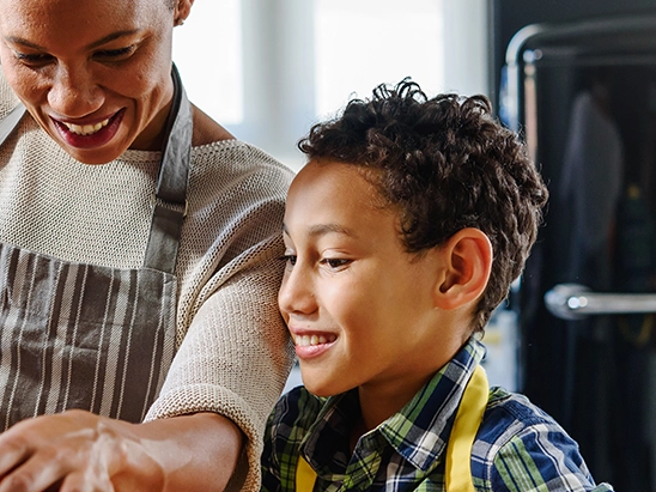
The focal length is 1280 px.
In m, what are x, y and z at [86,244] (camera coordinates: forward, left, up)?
(1.10, 0.21, 0.00)

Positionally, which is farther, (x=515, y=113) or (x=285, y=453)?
(x=515, y=113)

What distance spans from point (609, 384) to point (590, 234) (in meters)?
0.27

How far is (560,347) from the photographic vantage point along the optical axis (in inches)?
92.8

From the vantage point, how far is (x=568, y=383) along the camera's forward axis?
7.73 feet

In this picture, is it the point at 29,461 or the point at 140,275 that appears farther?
the point at 140,275

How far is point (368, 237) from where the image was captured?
3.51 ft

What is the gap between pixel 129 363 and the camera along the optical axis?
1.09 m

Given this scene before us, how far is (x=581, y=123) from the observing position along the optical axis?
2.34 meters

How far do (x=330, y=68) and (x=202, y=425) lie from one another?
222cm

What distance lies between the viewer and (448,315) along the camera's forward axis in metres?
1.13

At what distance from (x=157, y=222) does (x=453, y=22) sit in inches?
79.0

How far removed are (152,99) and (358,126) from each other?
0.67 feet

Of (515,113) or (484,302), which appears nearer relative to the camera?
(484,302)

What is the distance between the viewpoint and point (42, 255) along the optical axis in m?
1.09

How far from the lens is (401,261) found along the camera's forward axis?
108 cm

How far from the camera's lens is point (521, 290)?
7.73 ft

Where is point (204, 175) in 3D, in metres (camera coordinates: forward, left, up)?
(1.11, 0.11, 0.06)

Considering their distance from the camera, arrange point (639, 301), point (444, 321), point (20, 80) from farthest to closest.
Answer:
point (639, 301)
point (444, 321)
point (20, 80)

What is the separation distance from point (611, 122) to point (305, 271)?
55.0 inches

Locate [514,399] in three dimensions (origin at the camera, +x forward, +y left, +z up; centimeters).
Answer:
(110, -16, -13)

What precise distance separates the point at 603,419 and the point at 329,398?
1.30 meters

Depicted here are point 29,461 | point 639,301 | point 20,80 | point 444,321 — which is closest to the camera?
point 29,461
